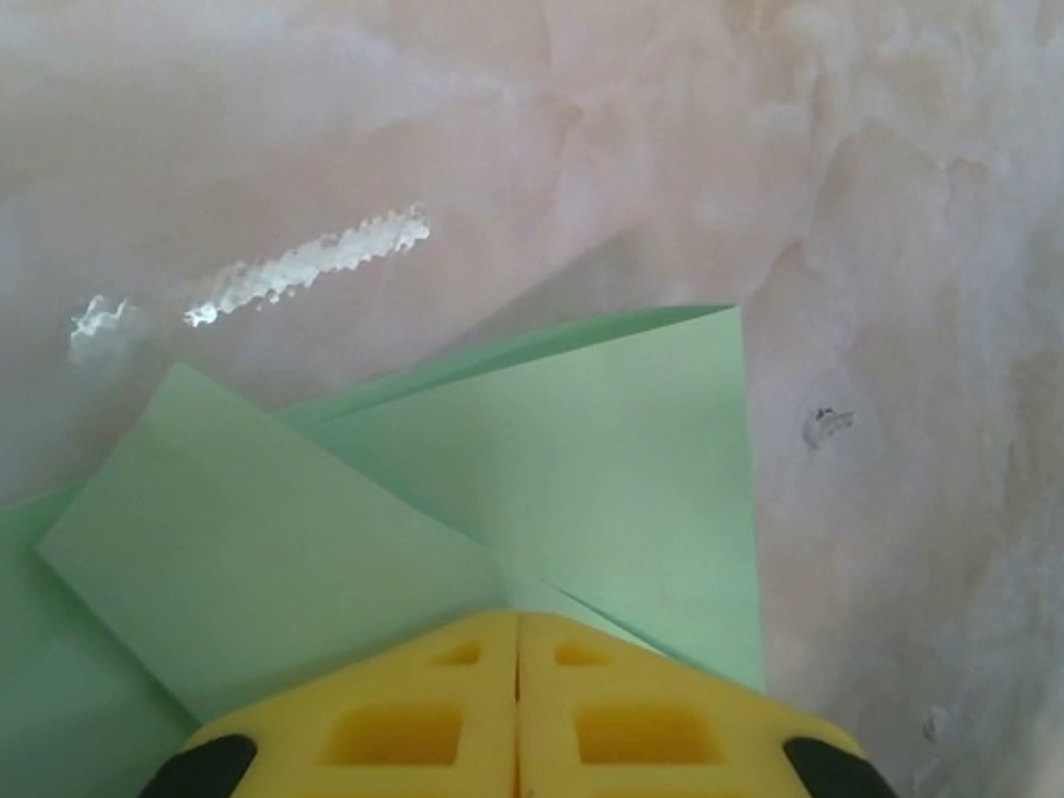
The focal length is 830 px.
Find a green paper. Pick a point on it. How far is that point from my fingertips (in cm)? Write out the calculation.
Where the fingertips would meet: pixel (517, 651), depth ≈ 9.4 cm
Green paper: pixel (246, 562), depth ≈ 7.6 cm
Forward = object depth - fingertip depth = 7.6 - 9.4 = -1.8 cm
Right of the fingertips ≈ -2.5 cm
Down from the fingertips ≈ -1.5 cm
Total distance = √(forward² + right² + down²) = √((-1.8)² + (-2.5)² + (-1.5)²) = 3.4 cm
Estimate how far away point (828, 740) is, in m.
0.063
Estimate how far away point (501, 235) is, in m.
0.096
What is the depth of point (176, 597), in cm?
7.3
